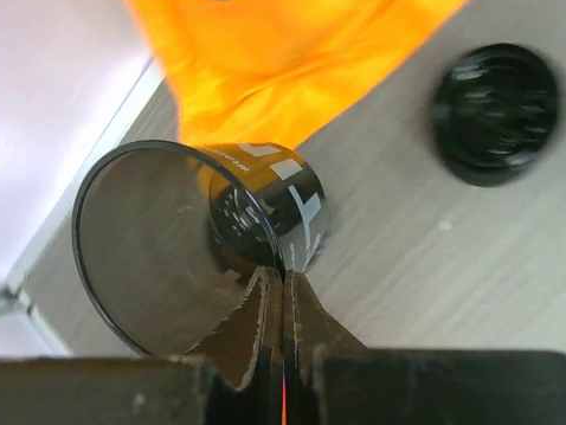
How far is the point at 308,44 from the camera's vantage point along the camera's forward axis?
1.196 feet

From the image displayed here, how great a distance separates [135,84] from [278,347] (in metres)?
0.513

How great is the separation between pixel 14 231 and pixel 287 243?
21.59 inches

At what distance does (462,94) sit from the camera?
1.083ft

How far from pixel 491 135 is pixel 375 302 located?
192 mm

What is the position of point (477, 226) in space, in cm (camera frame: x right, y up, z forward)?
(17.3, -1.3, 40.8)

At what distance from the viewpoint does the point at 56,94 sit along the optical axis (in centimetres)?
48.0

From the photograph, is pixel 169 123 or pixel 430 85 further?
pixel 169 123

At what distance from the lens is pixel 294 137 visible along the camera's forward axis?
0.463m

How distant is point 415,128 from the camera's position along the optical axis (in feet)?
1.391

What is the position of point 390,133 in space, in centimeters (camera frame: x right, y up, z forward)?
(10.0, 7.4, 43.2)

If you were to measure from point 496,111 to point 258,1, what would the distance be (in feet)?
0.610

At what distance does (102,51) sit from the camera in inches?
19.05

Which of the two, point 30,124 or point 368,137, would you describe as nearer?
point 368,137

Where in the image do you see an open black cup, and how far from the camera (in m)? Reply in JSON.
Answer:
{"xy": [167, 246], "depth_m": 0.205}

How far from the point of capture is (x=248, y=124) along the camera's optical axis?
18.09 inches

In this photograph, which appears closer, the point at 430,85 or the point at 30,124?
the point at 430,85

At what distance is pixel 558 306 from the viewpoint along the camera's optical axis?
387mm
